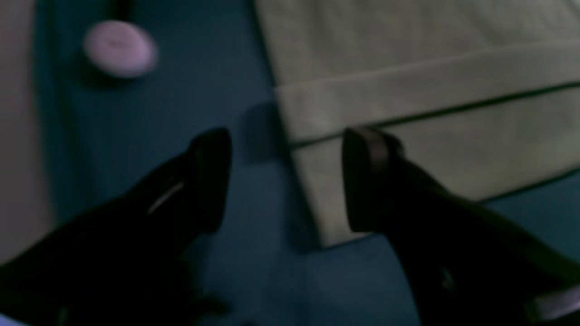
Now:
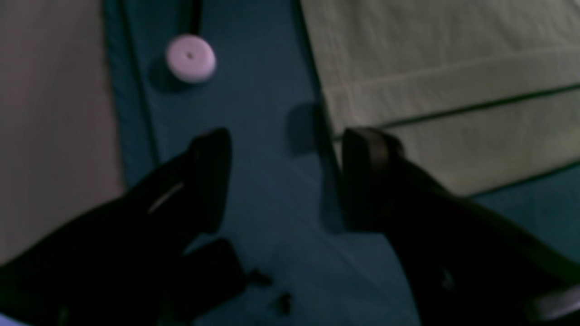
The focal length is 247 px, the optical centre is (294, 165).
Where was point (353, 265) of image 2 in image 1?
[322, 290]
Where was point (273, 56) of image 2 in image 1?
[223, 52]
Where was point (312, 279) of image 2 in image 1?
[274, 309]
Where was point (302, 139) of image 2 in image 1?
[259, 146]
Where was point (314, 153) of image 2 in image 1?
[272, 161]
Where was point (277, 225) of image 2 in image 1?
[232, 247]
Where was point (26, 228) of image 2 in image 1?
out of view
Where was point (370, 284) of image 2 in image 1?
[343, 311]
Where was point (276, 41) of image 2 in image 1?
[227, 35]
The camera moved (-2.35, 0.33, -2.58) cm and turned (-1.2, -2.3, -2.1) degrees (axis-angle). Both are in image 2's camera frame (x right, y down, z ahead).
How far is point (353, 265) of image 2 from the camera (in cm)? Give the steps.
Match in image 1: (322, 290)
Lens distortion: small
With the camera's turn undone = (322, 290) rotated by (1.2, 2.3, 2.1) degrees = (327, 285)
Disparity in x = 327 - 353 = -26 px
Pixels from centre = 327 - 294 = 33 px
Depth = (focal length * move right - pixels from centre * move ahead) / disparity = (247 * (-2.35) - 33 * (-2.58)) / (-26) = (-580.45 - (-85.14)) / (-26) = -495.31 / (-26) = 19.1 cm
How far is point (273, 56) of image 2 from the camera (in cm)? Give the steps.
Match in image 1: (223, 52)
Lens distortion: small
With the camera's turn undone = (223, 52) rotated by (1.2, 2.3, 2.1) degrees = (237, 45)
Disparity in x = 237 - 273 = -36 px
Pixels from centre = 237 - 294 = -57 px
Depth = (focal length * move right - pixels from centre * move ahead) / disparity = (247 * (-2.35) - (-57) * (-2.58)) / (-36) = (-580.45 - 147.06) / (-36) = -727.51 / (-36) = 20.2 cm
